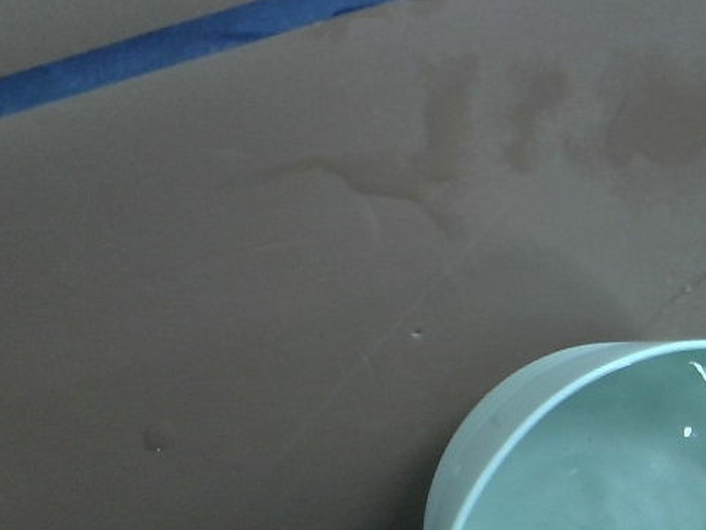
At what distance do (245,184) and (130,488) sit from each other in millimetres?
96

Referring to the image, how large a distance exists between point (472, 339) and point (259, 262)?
0.212 ft

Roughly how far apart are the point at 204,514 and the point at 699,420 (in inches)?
5.76

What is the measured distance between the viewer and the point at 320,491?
0.672ft

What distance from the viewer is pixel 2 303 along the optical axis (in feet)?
0.634

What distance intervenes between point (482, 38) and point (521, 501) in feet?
0.426

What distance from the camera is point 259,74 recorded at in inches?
7.10

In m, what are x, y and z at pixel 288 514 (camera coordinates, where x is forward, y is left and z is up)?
(0.206, 0.019, -0.075)

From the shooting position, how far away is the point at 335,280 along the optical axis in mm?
192

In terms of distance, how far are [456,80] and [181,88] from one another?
0.241 feet

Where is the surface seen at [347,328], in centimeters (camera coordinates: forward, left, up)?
(19.5, 0.2, -1.8)

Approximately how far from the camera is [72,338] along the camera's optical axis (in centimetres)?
19.5

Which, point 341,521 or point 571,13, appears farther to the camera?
point 341,521

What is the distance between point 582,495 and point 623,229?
7.8cm

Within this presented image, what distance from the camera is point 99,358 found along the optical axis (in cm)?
19.6

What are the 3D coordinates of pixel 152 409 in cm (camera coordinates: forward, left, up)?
(19.9, 5.8, -4.2)

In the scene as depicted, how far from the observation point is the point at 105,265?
191 mm

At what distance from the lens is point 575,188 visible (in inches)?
7.33

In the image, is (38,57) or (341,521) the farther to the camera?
(341,521)

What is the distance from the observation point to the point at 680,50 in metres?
0.178
